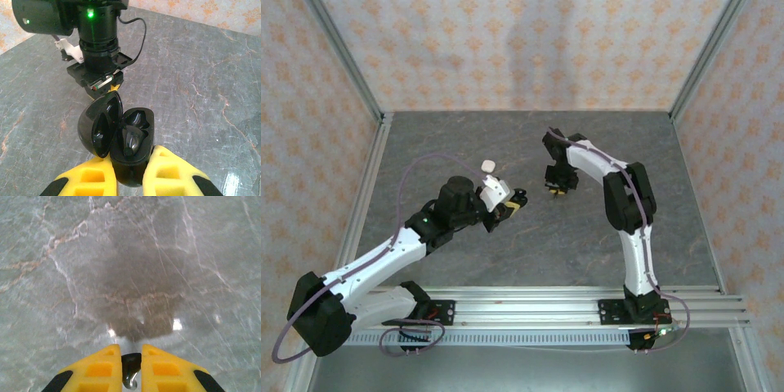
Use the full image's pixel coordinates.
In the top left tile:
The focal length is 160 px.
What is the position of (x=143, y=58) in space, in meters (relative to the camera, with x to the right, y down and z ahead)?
(0.042, -0.112, 0.458)

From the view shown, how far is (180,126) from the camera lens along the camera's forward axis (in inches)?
12.80

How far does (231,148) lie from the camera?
0.296 m

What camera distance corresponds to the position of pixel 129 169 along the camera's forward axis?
0.233 feet

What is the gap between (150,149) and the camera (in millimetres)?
76

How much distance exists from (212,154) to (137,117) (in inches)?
10.03

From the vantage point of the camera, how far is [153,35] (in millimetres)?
529

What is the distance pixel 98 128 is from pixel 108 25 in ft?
0.565

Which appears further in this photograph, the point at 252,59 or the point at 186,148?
the point at 252,59

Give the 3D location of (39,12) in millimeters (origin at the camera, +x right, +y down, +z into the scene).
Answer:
(-111, -107, 198)

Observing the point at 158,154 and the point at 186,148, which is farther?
the point at 186,148

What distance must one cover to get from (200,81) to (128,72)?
0.184m

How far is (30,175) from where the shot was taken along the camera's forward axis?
0.897 feet

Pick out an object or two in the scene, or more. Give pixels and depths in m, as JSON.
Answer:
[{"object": "black charging case", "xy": [131, 157], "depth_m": 0.073}]

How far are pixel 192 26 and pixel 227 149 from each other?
44.5cm

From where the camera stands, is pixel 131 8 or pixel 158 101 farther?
pixel 131 8

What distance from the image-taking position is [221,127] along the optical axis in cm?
32.2

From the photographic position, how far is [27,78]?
0.418 meters
